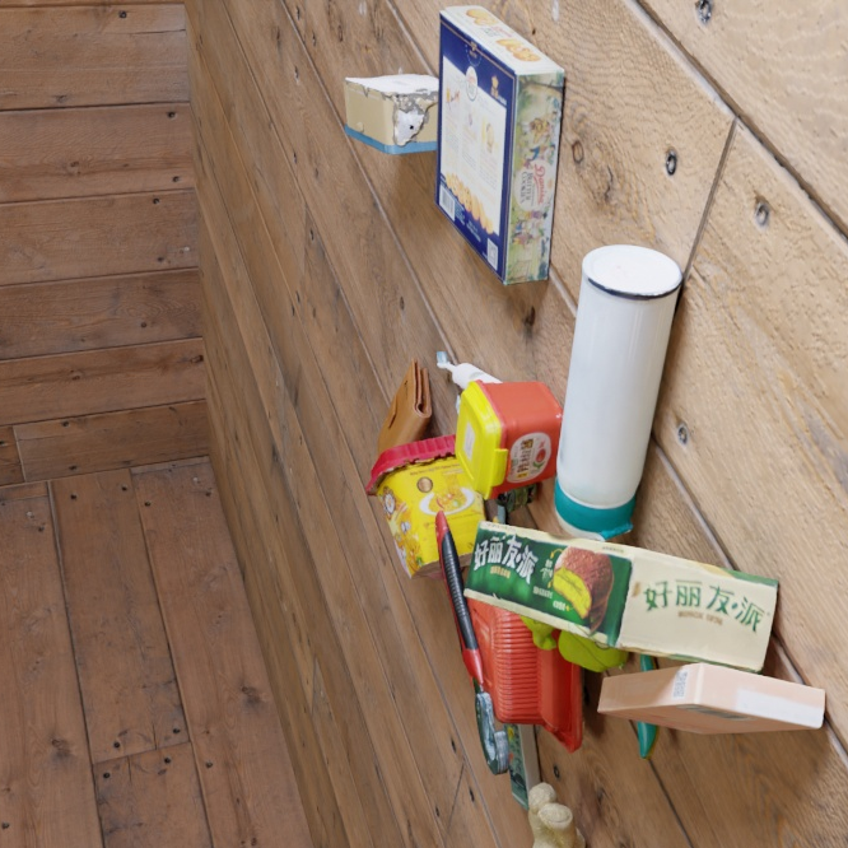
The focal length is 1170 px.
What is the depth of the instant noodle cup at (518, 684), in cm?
108.5
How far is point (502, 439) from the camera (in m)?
0.976
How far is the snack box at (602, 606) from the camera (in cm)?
80.6
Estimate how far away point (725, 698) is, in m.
0.741
